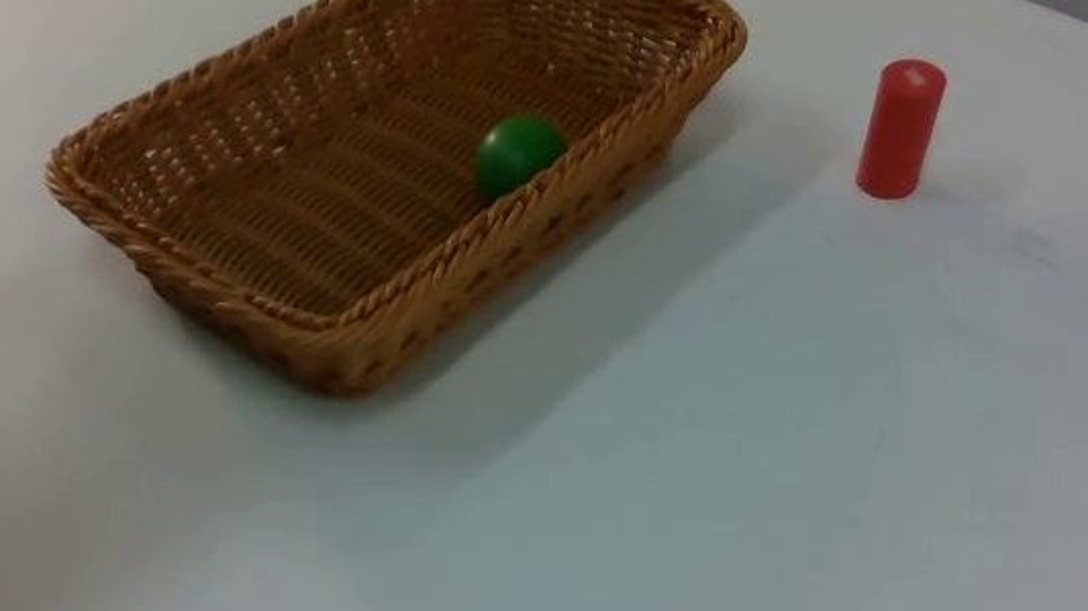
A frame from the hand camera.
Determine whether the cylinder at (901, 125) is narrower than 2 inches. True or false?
True
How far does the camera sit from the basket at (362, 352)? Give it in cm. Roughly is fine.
Approximately 48 centimeters
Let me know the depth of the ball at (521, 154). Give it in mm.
Approximately 558 millimeters
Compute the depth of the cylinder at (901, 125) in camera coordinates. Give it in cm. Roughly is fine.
Approximately 58 centimeters
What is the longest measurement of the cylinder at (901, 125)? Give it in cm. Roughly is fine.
Approximately 7 centimeters
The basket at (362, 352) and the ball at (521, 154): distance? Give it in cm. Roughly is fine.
Approximately 14 centimeters
